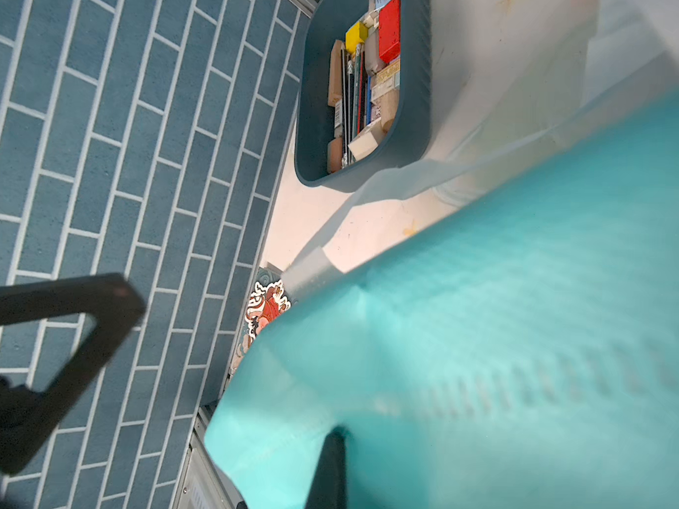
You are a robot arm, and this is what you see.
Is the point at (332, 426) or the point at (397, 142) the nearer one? The point at (332, 426).
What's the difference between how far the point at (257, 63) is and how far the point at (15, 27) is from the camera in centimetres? 18.3 centimetres.
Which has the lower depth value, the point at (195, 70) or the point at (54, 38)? The point at (54, 38).
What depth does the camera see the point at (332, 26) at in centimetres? 44.4 centimetres.
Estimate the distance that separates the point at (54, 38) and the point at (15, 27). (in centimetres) 3.5 centimetres.
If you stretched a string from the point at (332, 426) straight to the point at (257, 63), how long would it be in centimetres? 60.4 centimetres.
